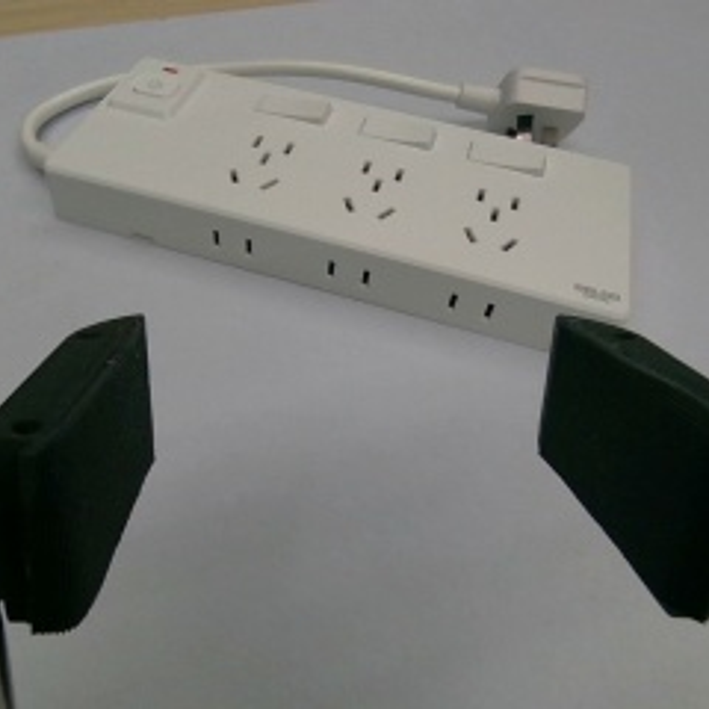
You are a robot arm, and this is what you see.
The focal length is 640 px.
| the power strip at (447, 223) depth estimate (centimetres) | 22 |
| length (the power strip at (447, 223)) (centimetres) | 21 |
